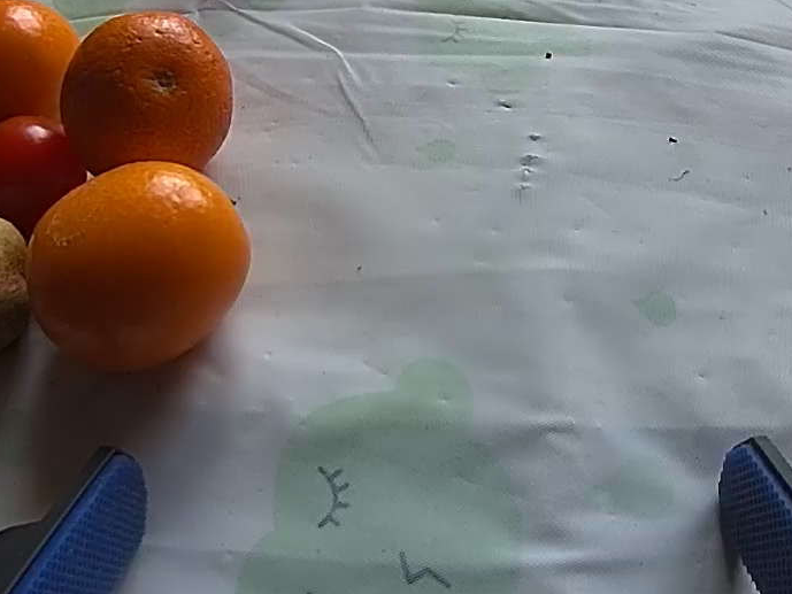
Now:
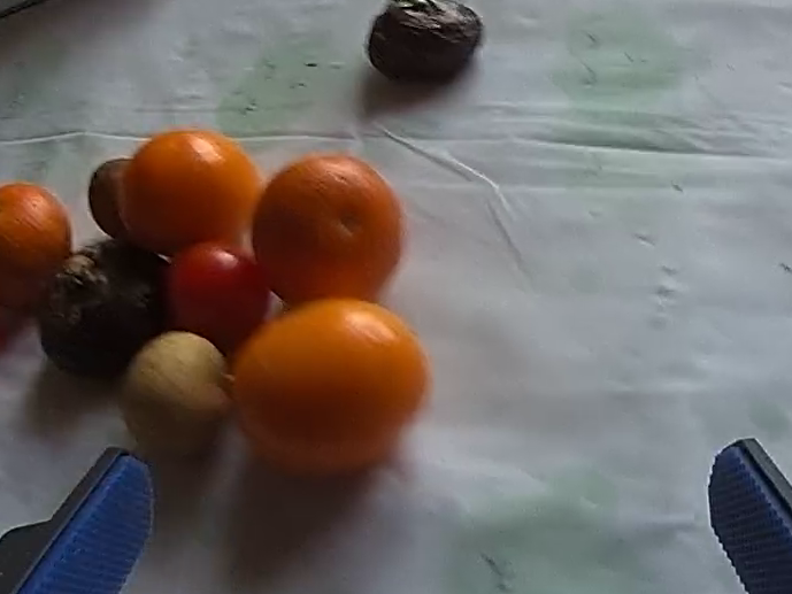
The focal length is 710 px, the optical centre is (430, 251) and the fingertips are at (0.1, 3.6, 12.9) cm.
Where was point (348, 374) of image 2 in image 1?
[152, 244]
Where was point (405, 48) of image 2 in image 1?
out of view
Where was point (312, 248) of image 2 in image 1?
[125, 111]
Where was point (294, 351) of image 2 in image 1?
[91, 219]
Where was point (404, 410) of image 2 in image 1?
[220, 290]
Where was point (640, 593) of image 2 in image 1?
[507, 509]
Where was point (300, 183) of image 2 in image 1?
[113, 37]
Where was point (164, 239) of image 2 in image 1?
out of view
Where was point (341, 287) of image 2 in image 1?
[156, 153]
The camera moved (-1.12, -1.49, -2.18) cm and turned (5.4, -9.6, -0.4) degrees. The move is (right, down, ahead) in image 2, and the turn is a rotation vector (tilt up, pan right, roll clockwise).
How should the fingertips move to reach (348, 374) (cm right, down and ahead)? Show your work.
Match in image 1: (152, 244)
Lens distortion: too large to triangulate
Estimated depth ≈ 13.5 cm
Right of the camera = (x − centre x) × depth / focal length = (348 − 430) × 13.5 / 710 = -1.6 cm
Down from the camera = (y − centre y) × depth / focal length = (374 − 251) × 13.5 / 710 = 2.3 cm
From the fingertips = (right, down, depth) − fingertips = (-1.6, 2.3, 13.5) − (0.1, 3.6, 12.9) = (-1.7, -1.3, 0.6) cm
Between the fingers? maybe
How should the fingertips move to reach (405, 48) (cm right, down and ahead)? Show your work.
Match in image 1: out of view, so can't triangulate
Estimated depth ≈ 23.6 cm
Right of the camera ≈ -0.9 cm
Down from the camera ≈ -6.9 cm
From the fingertips = (right, down, depth) − fingertips = (-0.9, -6.9, 23.6) − (0.1, 3.6, 12.9) = (-1.0, -10.5, 10.7) cm
Between the fingers? no
